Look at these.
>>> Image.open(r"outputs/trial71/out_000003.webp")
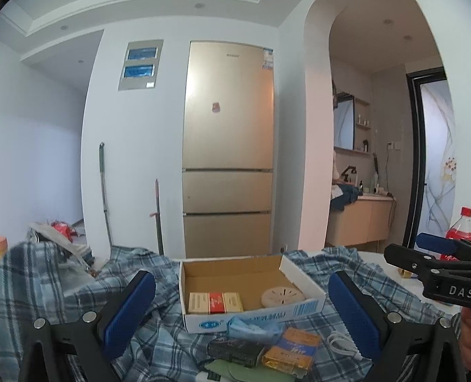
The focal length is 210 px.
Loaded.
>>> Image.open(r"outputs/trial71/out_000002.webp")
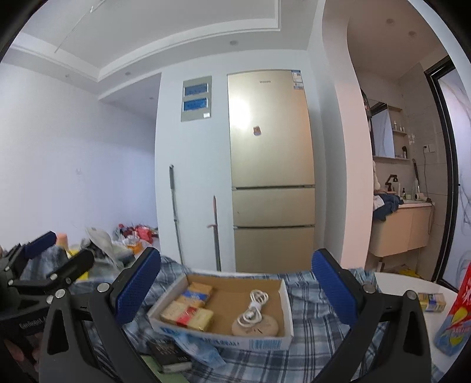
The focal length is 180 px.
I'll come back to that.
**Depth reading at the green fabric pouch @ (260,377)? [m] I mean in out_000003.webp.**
About 0.16 metres.

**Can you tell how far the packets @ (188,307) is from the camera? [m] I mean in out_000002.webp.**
About 0.30 metres.

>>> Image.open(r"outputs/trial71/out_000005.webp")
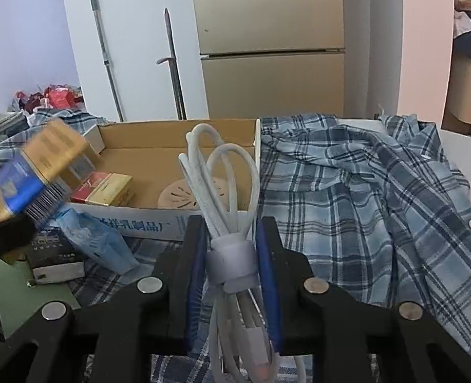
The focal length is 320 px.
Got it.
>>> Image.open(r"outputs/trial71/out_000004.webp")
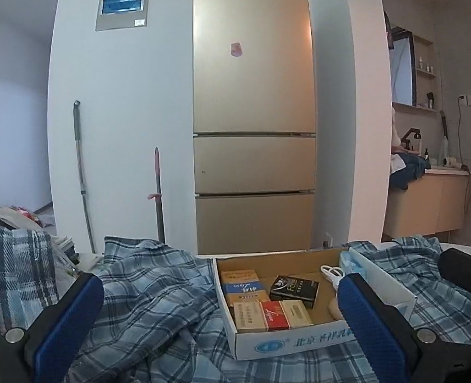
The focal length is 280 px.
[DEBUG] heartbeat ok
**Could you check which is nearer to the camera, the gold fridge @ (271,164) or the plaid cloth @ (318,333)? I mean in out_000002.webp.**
The plaid cloth.

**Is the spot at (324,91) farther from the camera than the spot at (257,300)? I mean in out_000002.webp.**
Yes.

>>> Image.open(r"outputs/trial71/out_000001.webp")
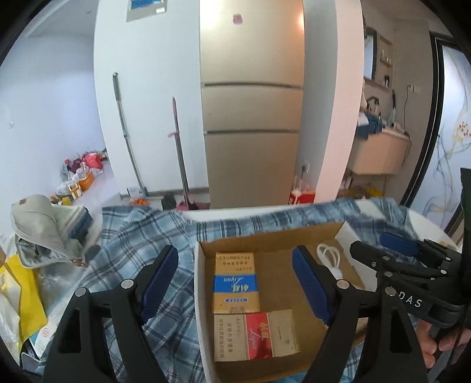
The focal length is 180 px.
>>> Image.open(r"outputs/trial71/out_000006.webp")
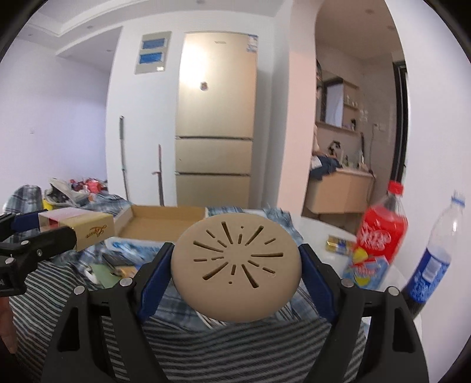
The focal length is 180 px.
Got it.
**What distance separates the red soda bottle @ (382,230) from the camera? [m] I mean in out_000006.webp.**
About 0.22 metres.

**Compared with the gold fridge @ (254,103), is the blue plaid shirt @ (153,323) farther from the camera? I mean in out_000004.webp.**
No.

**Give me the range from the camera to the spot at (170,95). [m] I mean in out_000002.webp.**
About 1.72 metres.

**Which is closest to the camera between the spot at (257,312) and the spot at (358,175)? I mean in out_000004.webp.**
The spot at (257,312).

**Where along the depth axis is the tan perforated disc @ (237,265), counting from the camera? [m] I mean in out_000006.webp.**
About 0.09 metres.

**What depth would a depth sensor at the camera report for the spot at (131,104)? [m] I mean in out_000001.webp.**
About 1.12 metres.

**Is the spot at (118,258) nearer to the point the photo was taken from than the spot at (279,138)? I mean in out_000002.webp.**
Yes.

